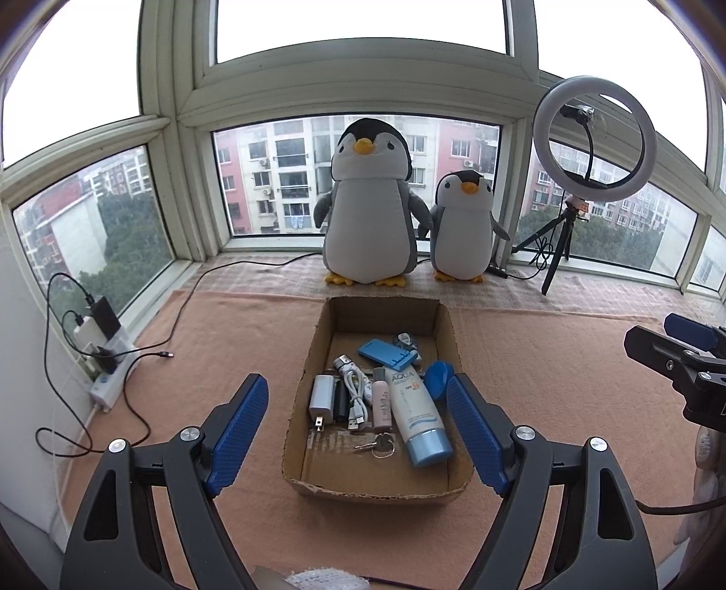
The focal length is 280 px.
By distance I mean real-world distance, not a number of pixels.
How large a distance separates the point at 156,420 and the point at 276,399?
18.6 cm

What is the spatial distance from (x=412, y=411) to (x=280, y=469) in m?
0.160

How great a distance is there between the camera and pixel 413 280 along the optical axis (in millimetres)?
544

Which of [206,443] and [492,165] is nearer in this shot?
[206,443]

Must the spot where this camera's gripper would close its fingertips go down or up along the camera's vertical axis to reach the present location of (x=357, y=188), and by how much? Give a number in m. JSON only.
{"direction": "up", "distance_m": 0.225}

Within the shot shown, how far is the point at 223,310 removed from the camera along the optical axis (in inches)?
18.67

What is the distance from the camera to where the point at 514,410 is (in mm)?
303

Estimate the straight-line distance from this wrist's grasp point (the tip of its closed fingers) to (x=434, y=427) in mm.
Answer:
180

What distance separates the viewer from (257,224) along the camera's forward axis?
0.659 meters

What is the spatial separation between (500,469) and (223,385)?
0.371m

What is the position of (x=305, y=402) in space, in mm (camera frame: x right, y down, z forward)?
(-56, 110, 286)

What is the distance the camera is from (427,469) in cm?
25.2

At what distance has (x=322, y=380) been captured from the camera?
0.313 meters

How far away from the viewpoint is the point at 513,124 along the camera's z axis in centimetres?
39.6

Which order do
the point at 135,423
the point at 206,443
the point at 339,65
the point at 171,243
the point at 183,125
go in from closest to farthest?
1. the point at 206,443
2. the point at 135,423
3. the point at 339,65
4. the point at 183,125
5. the point at 171,243

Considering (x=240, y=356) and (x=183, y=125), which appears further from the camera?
(x=183, y=125)

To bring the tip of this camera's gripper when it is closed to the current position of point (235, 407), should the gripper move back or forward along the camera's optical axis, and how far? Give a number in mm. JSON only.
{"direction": "back", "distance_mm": 46}

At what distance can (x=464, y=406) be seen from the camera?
0.092 m

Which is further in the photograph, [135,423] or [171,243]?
[171,243]

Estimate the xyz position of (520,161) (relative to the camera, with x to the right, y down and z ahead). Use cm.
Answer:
(31.7, -27.3, 42.7)

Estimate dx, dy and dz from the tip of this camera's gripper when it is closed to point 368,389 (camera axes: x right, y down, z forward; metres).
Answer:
(0.013, 0.072, 0.198)

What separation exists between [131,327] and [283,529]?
0.463m

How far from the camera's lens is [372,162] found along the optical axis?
41.4 centimetres

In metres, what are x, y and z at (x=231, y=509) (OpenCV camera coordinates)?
(-0.134, 0.221, 0.214)

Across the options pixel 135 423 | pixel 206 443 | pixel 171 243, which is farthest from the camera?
pixel 171 243

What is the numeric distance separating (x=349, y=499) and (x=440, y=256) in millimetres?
443

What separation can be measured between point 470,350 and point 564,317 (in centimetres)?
24.3
